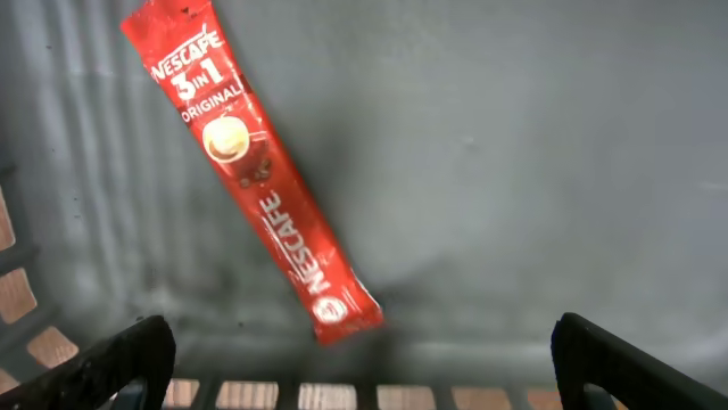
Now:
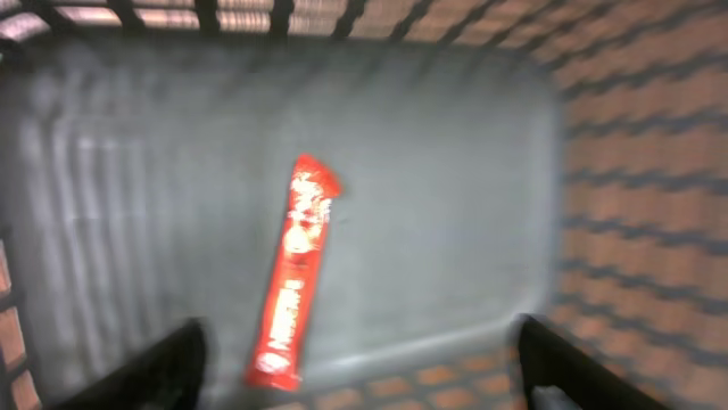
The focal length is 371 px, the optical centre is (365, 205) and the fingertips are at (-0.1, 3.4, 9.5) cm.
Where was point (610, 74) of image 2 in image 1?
out of view
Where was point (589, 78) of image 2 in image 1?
out of view
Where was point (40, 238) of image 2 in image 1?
[35, 90]
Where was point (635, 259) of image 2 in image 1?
out of view
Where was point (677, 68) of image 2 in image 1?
out of view
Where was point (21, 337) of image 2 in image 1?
[9, 224]
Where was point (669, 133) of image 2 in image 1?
out of view
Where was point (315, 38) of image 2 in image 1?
out of view
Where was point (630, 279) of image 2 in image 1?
out of view
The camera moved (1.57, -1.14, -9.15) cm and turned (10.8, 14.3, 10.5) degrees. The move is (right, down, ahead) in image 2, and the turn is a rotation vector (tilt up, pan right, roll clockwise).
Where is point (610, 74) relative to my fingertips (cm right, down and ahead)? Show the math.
Same point in image 1: out of view, so can't triangulate
Depth ≈ 24.5 cm
Right of the camera ≈ 16.4 cm
Down from the camera ≈ -8.8 cm
From the fingertips = (right, down, depth) − fingertips = (16.4, -8.8, 24.5) − (-0.1, 3.4, 9.5) = (16.5, -12.2, 15.0) cm
Is that point where the fingertips would close? no
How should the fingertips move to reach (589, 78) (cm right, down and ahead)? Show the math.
Same point in image 1: out of view, so can't triangulate
Depth ≈ 25.9 cm
Right of the camera ≈ 15.9 cm
Down from the camera ≈ -9.0 cm
From the fingertips = (right, down, depth) − fingertips = (15.9, -9.0, 25.9) − (-0.1, 3.4, 9.5) = (16.0, -12.4, 16.4) cm
Is that point where the fingertips would close? no
